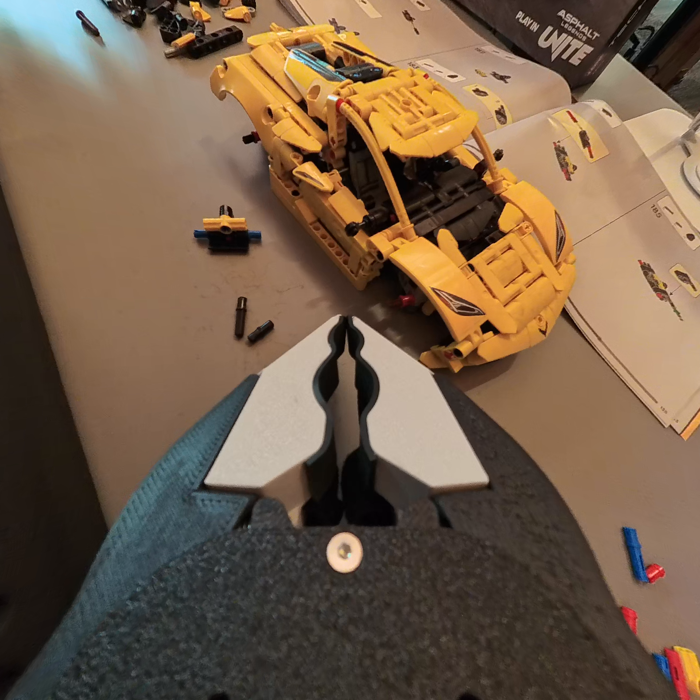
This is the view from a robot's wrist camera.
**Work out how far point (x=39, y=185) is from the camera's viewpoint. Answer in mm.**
180

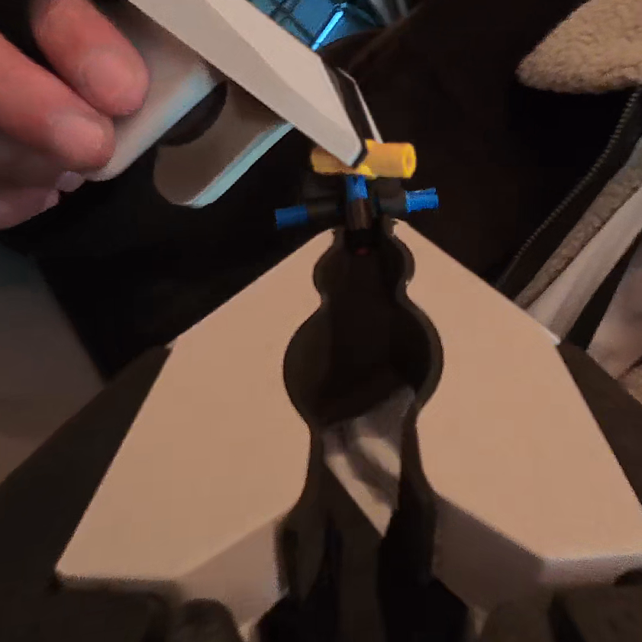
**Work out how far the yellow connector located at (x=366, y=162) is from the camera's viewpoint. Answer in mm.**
141

